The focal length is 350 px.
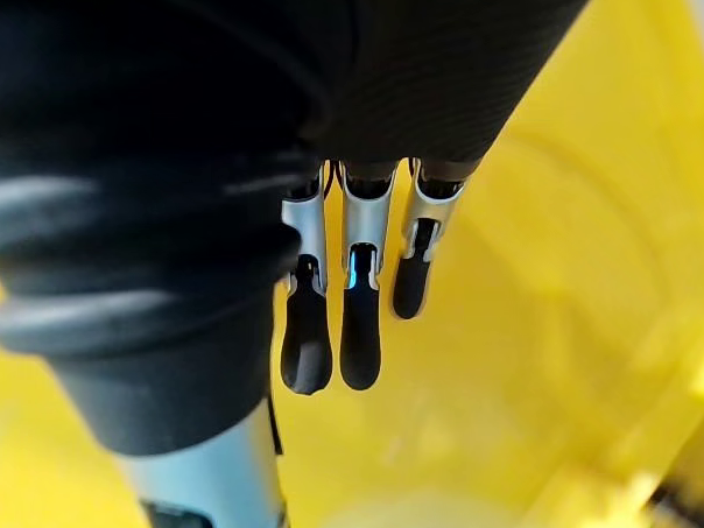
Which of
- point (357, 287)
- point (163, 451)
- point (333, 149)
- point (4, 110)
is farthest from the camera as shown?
point (357, 287)

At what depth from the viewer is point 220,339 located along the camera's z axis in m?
0.054

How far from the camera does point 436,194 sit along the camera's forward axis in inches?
4.65

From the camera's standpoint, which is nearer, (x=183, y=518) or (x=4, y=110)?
(x=4, y=110)

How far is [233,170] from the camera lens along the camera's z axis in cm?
4.9

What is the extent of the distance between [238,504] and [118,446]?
0.023m

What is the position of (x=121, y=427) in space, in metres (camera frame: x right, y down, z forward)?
(-0.037, 0.026, 0.054)

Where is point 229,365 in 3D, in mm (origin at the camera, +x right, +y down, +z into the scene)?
(-20, 17, 57)

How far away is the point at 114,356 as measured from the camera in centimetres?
4.9

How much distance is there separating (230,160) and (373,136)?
3.6cm

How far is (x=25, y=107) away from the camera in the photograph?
3.6 cm

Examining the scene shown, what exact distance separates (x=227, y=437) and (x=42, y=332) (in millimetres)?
32

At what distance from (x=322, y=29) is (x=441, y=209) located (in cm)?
8.3

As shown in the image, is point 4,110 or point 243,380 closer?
point 4,110

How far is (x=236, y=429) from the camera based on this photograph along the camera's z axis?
0.198 feet

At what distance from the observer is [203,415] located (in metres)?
0.056

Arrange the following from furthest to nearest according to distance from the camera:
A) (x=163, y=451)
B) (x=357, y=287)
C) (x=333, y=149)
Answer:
1. (x=357, y=287)
2. (x=333, y=149)
3. (x=163, y=451)

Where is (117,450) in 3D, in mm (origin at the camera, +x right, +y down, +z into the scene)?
(-39, 31, 55)

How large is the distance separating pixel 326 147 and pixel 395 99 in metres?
0.017

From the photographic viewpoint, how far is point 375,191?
0.118 meters

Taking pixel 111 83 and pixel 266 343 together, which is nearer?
pixel 111 83

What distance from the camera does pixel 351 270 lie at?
5.29 inches
